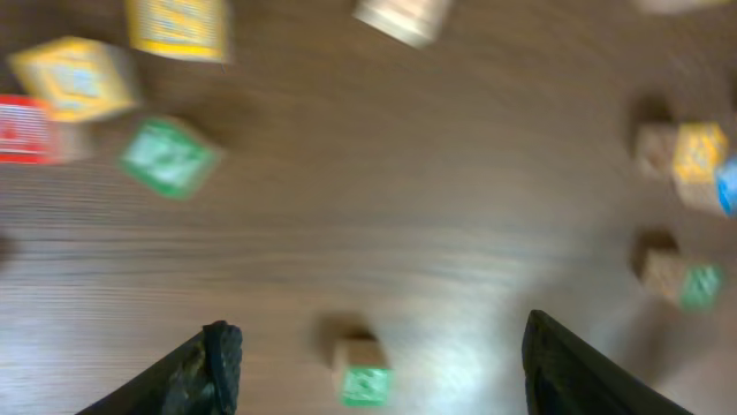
Operator: Is the yellow-faced cube seen at <703, 145> leftwards compared to the claw? Yes or no?
Robot: no
Operator: Which way to the green-bordered cube seen at <169, 159> from the tool tip, left or right?
Robot: left
Operator: What's the along-axis gap between the gripper tips and the yellow-faced cube seen at <703, 145>?
Robot: about 16.3 cm
Operator: Need the vertical delta between the gripper's pointing axis and the yellow-faced cube seen at <703, 145> in end-effector coordinates.
Robot: 0.3 cm up
Operator: How far forward of the tool tip is the green-bordered cube seen at <169, 159>, along the tool axis?
Robot: about 10.4 cm
